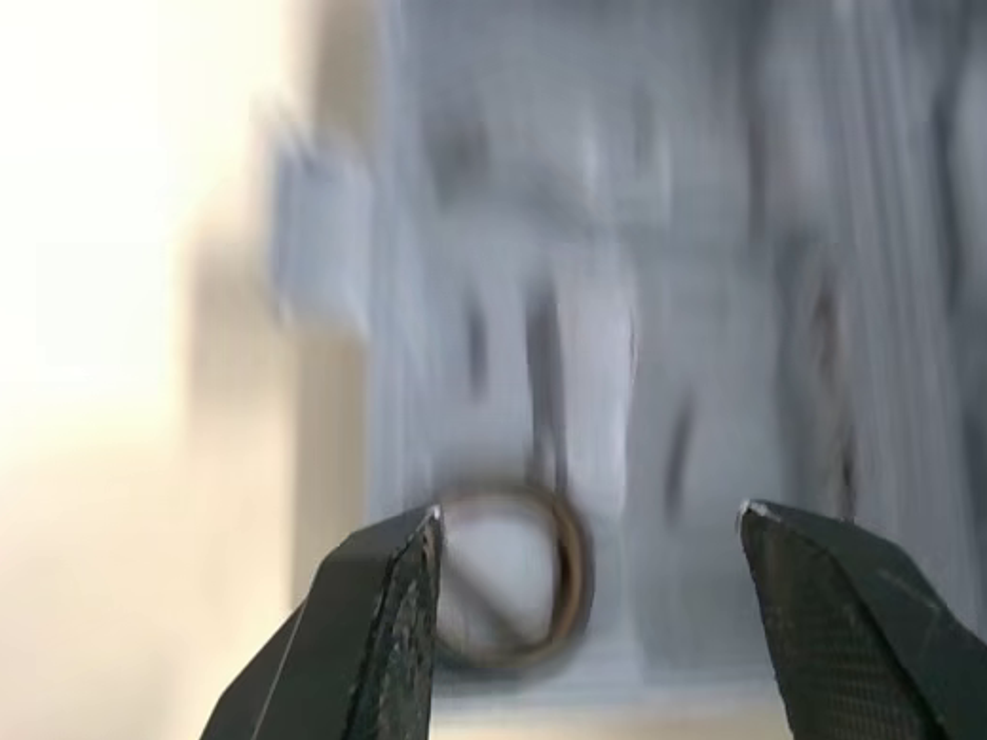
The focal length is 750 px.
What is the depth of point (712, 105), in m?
0.18
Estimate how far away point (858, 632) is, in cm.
6.9
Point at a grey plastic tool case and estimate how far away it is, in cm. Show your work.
Location: (676, 169)
Edge pixels: (371, 369), (947, 311)
Apparent size = sqrt((947 - 371)^2 + (369 - 311)^2) = 579 px
Actual size ≈ 13.8 cm
Distance from the camera = focal length * actual size / apparent size = 750 * 13.8 / 579 = 17.9 cm
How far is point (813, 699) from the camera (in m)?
0.08
